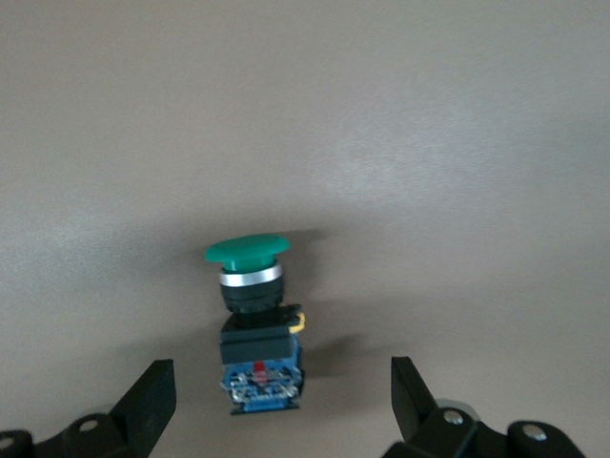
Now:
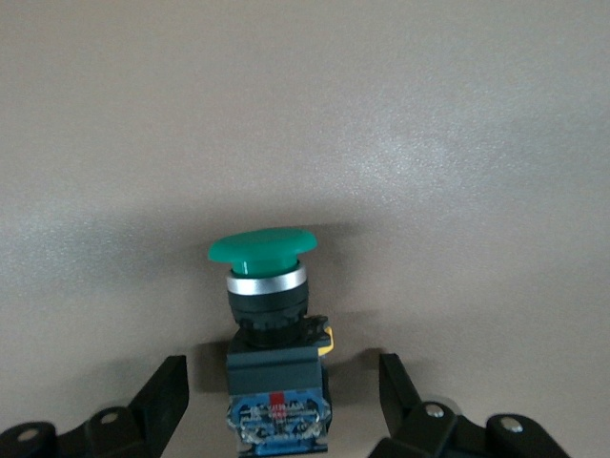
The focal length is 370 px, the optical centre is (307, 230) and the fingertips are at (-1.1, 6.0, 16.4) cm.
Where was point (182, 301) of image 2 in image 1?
[185, 293]
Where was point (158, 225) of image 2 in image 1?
[165, 233]
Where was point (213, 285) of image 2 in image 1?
[210, 280]
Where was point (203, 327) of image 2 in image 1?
[201, 313]
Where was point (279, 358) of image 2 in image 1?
[260, 335]
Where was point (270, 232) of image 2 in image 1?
[253, 237]
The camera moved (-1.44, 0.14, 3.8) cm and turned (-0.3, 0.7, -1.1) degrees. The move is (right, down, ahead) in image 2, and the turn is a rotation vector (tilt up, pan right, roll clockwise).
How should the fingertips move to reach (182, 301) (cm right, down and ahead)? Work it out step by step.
Match in image 1: (185, 293)
Lens distortion: small, but the shift is too small to rely on once the turn is undone
Depth ≈ 15.8 cm
Right of the camera = (x − centre x) × depth / focal length = (182 − 307) × 15.8 / 370 = -5.3 cm
Down from the camera = (y − centre y) × depth / focal length = (301 − 230) × 15.8 / 370 = 3.0 cm
Offset = (right, down, depth) − fingertips = (-5.3, 3.0, 15.8) − (-1.1, 6.0, 16.4) = (-4.2, -3.0, -0.6) cm
Between the fingers? no
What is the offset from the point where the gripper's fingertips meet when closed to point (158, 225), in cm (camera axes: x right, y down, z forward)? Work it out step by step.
Match in image 1: (165, 233)
Lens distortion: small
Without the rotation = (165, 233) rotated by (0.3, -0.7, 1.1) degrees = (160, 228)
Parallax in y = 228 − 225 = 3 px, too small to triangulate
Depth ≈ 15.5 cm
Right of the camera = (x − centre x) × depth / focal length = (158 − 307) × 15.5 / 370 = -6.2 cm
Down from the camera = (y − centre y) × depth / focal length = (225 − 230) × 15.5 / 370 = -0.2 cm
Offset = (right, down, depth) − fingertips = (-6.2, -0.2, 15.5) − (-1.1, 6.0, 16.4) = (-5.1, -6.2, -0.9) cm
Between the fingers? no
